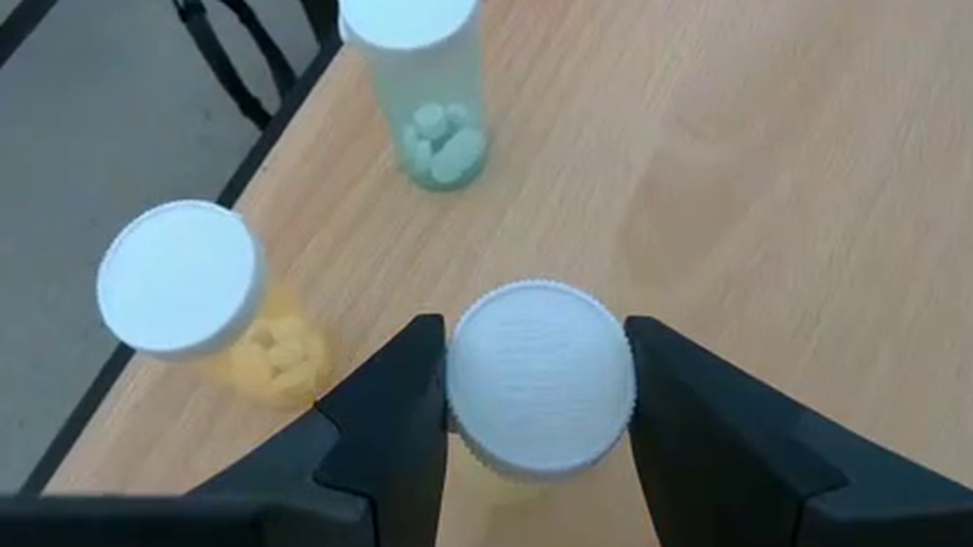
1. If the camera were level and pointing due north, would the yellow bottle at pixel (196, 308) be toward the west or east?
west
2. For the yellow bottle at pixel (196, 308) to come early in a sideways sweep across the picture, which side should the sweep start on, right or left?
left
